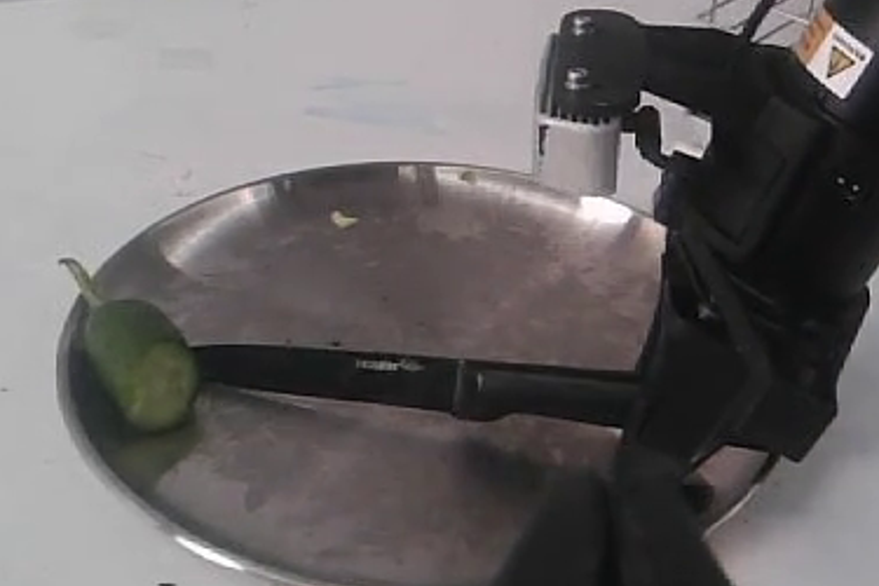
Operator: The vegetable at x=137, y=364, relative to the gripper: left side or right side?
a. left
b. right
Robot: a.
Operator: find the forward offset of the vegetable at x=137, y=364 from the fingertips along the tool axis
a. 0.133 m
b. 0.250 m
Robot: b.
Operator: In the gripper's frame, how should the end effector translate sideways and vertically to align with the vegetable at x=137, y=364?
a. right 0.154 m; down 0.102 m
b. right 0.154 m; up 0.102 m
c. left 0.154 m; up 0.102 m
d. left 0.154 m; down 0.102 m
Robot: d.
